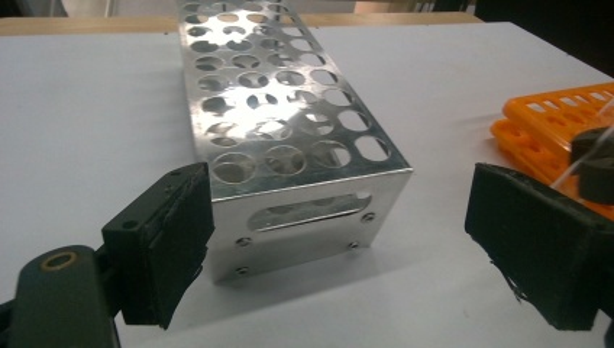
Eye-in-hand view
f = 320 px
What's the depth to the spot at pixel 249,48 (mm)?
The spot at pixel 249,48 sits about 219 mm away.
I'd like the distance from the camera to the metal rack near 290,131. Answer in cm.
Depth: 16.2 cm.
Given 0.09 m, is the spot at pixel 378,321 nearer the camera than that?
no
